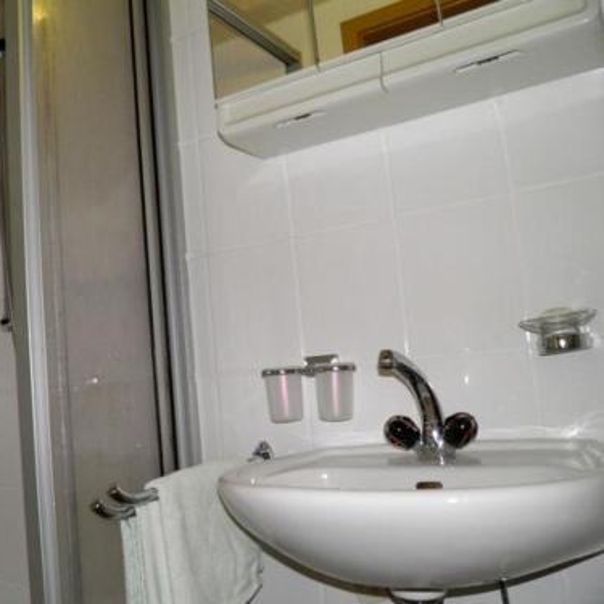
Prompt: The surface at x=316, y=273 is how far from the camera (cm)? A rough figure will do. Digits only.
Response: 119

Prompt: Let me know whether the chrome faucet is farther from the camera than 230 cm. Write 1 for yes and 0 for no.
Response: 0

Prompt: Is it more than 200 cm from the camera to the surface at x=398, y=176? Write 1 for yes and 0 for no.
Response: 0

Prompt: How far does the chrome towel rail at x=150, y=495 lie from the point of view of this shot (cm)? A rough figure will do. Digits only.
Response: 101

